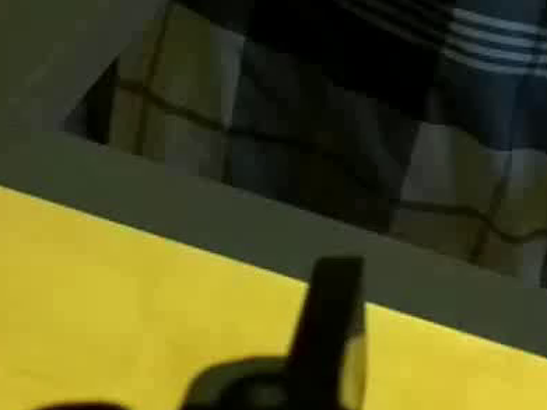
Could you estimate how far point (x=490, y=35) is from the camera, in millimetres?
Looks like 478 mm.
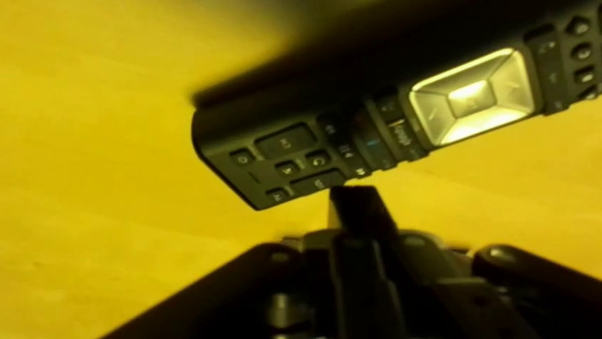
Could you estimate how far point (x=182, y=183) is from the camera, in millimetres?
Looks like 239 mm.
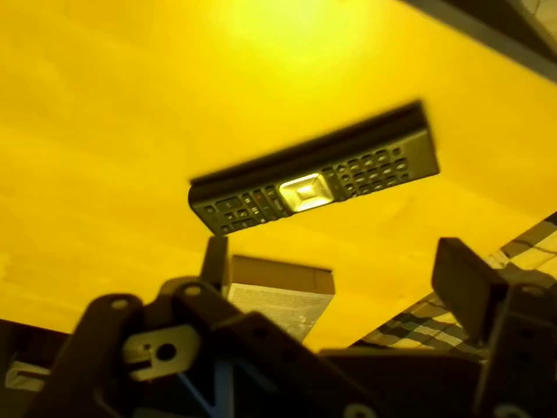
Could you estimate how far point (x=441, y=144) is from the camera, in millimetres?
Looks like 321 mm.
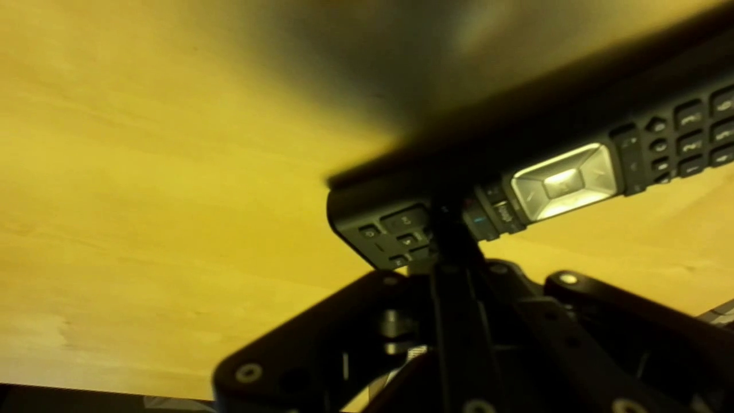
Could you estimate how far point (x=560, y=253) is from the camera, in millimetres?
Looks like 243 mm.
